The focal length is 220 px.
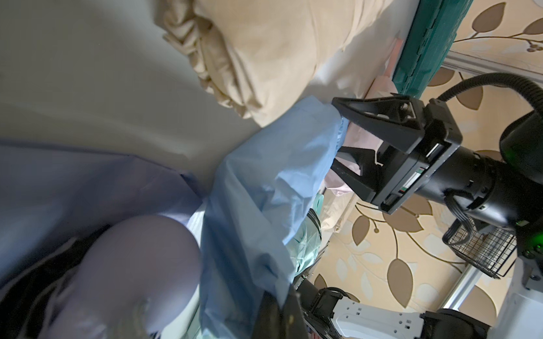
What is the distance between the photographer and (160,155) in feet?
0.343

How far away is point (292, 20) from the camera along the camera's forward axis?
61mm

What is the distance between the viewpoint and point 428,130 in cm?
20.2

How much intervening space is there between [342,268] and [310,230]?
691mm

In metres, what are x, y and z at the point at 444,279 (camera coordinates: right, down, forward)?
(0.564, 0.336, 0.682)

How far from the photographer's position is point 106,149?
8.6 centimetres

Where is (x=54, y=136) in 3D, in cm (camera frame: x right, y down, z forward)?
(-6.9, -1.0, 7.2)

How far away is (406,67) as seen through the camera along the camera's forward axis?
0.375 m

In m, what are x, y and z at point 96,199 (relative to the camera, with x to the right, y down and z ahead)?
(-0.068, 0.011, 0.087)

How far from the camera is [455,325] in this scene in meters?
0.341

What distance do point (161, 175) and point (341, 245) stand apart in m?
0.860

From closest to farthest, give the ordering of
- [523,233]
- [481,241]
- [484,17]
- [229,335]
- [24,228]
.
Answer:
[24,228] < [229,335] < [523,233] < [484,17] < [481,241]

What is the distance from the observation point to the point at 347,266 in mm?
833

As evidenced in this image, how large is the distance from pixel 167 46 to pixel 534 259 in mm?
319

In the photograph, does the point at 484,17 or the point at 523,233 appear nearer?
the point at 523,233

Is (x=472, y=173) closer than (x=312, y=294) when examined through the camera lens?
Yes

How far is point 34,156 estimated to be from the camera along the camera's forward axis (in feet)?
0.208

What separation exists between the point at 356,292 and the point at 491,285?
1.321 ft

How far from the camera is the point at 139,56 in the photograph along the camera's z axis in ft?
0.260

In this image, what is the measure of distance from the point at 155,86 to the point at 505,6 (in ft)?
2.464

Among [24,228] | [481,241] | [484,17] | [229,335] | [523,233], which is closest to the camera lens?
[24,228]

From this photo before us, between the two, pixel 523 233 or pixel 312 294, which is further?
pixel 312 294

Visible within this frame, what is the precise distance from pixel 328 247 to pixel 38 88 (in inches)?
36.04
